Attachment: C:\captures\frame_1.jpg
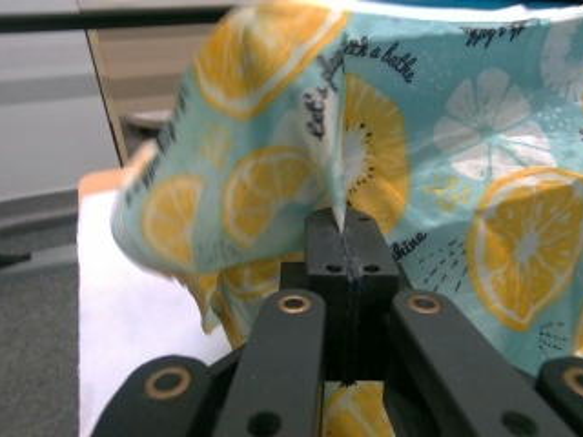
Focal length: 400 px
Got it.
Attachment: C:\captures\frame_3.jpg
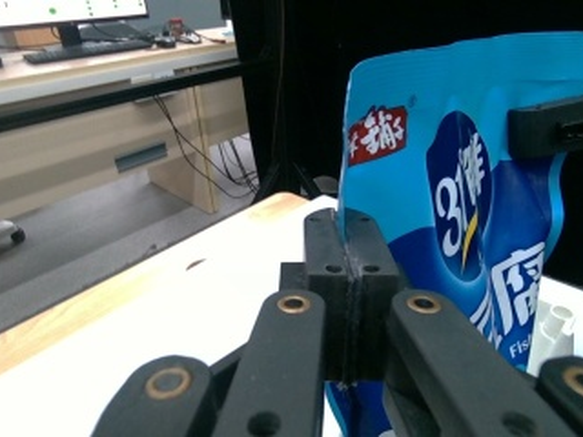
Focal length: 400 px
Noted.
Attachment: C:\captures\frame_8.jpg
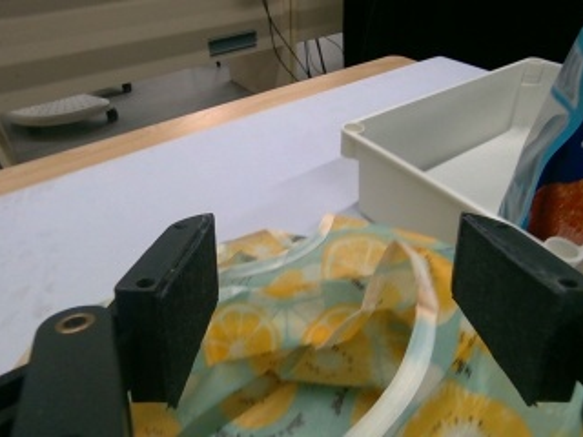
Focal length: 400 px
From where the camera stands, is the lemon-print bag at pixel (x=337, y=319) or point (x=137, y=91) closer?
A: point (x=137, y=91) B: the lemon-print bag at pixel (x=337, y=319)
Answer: B: the lemon-print bag at pixel (x=337, y=319)
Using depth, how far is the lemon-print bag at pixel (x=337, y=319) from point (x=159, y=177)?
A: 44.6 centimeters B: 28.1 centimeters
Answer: B: 28.1 centimeters
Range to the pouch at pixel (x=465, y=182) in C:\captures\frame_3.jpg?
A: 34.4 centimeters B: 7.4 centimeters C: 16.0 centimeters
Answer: C: 16.0 centimeters
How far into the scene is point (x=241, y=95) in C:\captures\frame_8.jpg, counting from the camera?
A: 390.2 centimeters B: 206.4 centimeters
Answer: B: 206.4 centimeters
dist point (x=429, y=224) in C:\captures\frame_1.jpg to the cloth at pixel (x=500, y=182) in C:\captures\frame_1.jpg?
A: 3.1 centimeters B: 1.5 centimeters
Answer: A: 3.1 centimeters
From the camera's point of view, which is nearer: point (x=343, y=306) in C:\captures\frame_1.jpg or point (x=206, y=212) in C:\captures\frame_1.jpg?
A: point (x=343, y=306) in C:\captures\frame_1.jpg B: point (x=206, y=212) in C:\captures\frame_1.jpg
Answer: A: point (x=343, y=306) in C:\captures\frame_1.jpg
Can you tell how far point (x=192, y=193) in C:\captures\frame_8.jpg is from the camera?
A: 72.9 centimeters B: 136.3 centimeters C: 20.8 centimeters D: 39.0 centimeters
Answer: D: 39.0 centimeters
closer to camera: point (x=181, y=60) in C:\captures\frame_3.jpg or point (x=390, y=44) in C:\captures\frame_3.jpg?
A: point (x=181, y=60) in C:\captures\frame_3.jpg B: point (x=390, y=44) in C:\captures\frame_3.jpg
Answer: B: point (x=390, y=44) in C:\captures\frame_3.jpg
